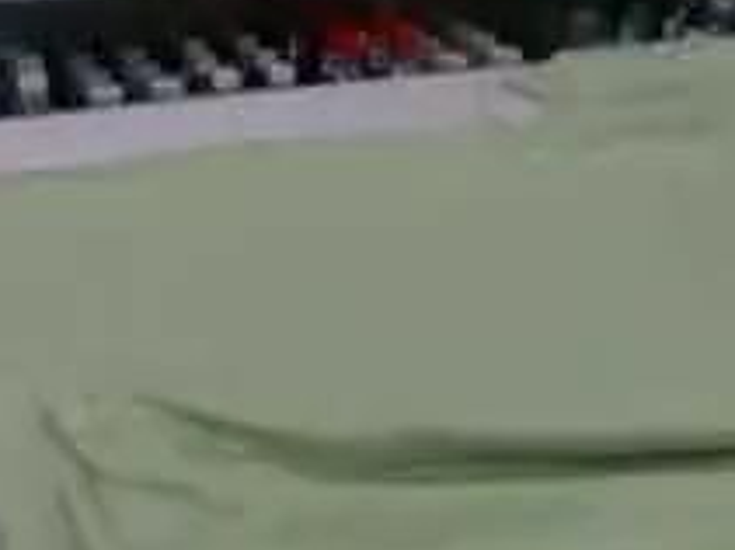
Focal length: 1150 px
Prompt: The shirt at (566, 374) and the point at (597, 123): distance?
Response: 239 mm

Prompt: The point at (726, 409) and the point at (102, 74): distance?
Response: 1131 mm

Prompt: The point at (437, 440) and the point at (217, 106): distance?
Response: 289 mm

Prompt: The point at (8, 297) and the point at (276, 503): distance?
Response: 140 mm

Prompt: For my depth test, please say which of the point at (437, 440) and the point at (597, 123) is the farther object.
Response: the point at (597, 123)

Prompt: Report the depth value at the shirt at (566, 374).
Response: 367 mm

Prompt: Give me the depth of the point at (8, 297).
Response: 378 mm

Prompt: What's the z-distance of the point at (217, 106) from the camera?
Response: 565 mm

